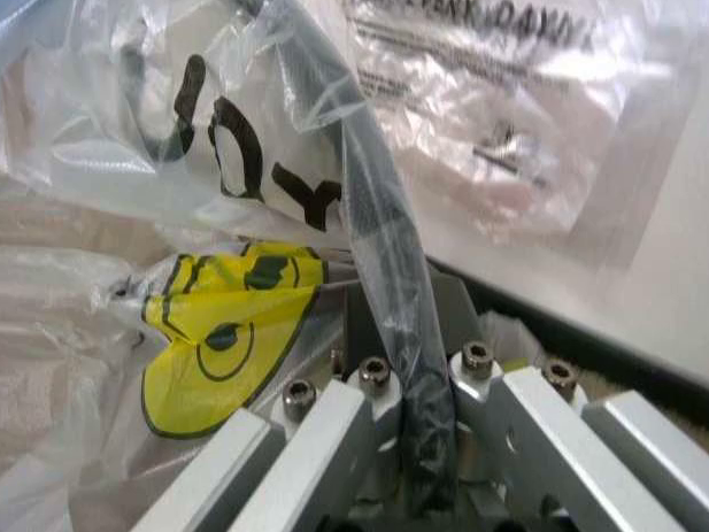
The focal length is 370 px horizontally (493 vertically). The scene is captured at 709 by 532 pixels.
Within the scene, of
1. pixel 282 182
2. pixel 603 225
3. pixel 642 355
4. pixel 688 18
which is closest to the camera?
pixel 282 182

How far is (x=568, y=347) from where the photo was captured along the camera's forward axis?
0.446 meters

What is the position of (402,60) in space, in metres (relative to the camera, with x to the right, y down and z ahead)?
(0.045, -0.144, 0.347)

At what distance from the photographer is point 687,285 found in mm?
355

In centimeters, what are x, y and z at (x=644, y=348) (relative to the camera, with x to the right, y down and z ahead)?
(31.8, 6.8, 40.6)

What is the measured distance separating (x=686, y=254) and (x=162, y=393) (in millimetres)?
433

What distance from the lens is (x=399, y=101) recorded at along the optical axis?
0.363 meters

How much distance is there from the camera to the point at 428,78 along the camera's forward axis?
33.9cm

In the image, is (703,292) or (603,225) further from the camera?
(703,292)

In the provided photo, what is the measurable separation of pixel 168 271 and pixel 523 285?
41.7 centimetres

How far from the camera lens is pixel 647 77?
0.221m

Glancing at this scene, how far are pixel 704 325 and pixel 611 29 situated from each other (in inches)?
10.96

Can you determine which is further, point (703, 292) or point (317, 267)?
point (703, 292)

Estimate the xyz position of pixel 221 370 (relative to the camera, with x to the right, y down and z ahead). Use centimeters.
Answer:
(-4.6, 2.7, 12.9)

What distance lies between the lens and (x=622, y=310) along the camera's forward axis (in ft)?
1.302

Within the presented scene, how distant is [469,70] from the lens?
1.017 ft

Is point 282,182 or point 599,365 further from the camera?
point 599,365

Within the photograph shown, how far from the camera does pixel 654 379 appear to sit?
41.5 centimetres

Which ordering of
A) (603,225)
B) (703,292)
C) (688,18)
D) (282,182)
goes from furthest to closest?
(703,292) > (603,225) > (688,18) > (282,182)

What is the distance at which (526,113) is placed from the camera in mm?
282

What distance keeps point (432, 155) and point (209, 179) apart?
0.269 m

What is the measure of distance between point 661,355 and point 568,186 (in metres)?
0.250

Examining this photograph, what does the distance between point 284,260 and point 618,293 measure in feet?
1.310
